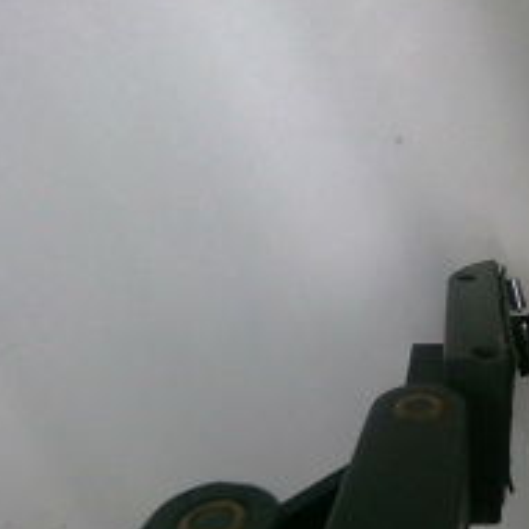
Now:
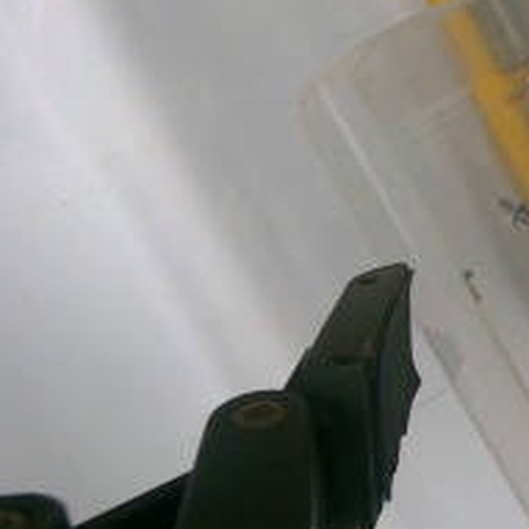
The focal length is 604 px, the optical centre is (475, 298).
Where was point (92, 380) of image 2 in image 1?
[99, 269]
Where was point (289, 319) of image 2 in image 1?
out of view
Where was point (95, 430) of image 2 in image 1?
[104, 389]
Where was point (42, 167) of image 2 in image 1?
out of view
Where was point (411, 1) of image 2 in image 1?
out of view
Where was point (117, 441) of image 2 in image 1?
[154, 420]
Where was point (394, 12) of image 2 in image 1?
out of view
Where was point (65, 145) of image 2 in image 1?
out of view
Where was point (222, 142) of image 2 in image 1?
out of view
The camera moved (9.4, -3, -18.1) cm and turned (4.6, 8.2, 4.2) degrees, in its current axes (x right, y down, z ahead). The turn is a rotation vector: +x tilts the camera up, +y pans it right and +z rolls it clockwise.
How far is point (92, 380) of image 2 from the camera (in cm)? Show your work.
Same point in image 1: (99, 269)
Lens distortion: small
Without the rotation = (99, 269) rotated by (-4.6, -8.2, -4.2) degrees = (-34, 351)
Parallax in x = -34 - 92 = -126 px
Pixels from centre = -34 - 475 = -509 px
Depth = (focal length * move right - pixels from centre * move ahead) / parallax = (604 * 9.4 - (-509) * (-18.1)) / (-126) = (5677.6 - 9212.9) / (-126) = -3535.3 / (-126) = 28.1 cm
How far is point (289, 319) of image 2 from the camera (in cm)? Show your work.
Same point in image 1: out of view, so can't triangulate
Estimated depth ~ 30.3 cm
